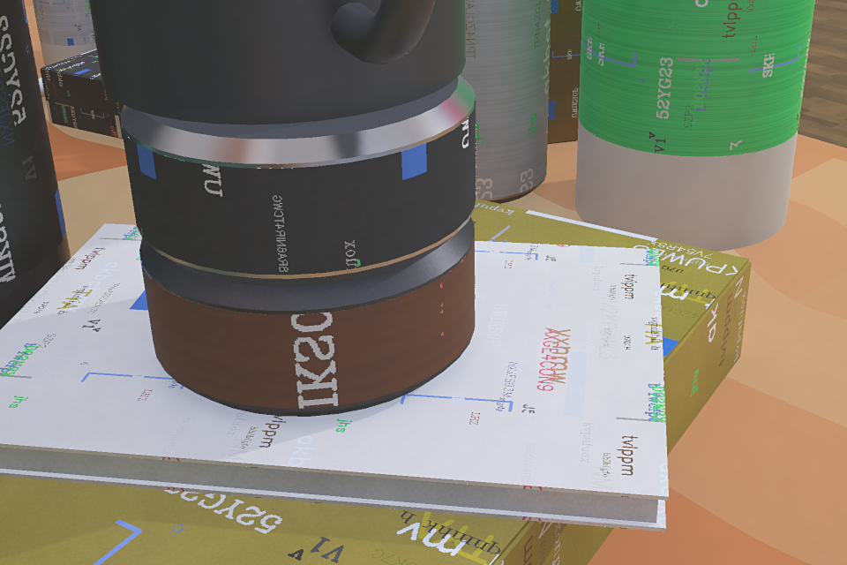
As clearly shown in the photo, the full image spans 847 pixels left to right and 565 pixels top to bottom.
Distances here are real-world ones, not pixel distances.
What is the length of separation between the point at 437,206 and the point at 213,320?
5.7 cm

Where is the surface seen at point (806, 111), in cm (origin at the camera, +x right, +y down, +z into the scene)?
(89.5, -39.8, 268.2)

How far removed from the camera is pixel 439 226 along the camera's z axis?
0.264 m

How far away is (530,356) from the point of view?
0.297m

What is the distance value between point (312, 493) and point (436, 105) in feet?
0.302

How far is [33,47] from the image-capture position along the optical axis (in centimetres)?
74.2

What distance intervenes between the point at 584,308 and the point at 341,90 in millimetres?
104

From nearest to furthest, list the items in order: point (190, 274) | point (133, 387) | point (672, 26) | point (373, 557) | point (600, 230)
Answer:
point (373, 557), point (190, 274), point (133, 387), point (600, 230), point (672, 26)

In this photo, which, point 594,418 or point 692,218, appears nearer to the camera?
point 594,418

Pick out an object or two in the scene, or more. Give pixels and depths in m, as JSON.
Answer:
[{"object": "book", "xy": [444, 445], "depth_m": 0.263}]

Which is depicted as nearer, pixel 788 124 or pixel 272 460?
pixel 272 460

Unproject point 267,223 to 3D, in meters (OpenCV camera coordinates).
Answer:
(-0.033, -0.013, 0.247)

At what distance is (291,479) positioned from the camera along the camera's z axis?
0.855ft

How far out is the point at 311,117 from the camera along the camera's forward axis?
25.1 centimetres

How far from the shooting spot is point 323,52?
0.805 feet

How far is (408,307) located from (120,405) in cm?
7.6

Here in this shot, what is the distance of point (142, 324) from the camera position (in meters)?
0.317

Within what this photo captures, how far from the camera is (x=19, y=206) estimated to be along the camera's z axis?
0.352 meters
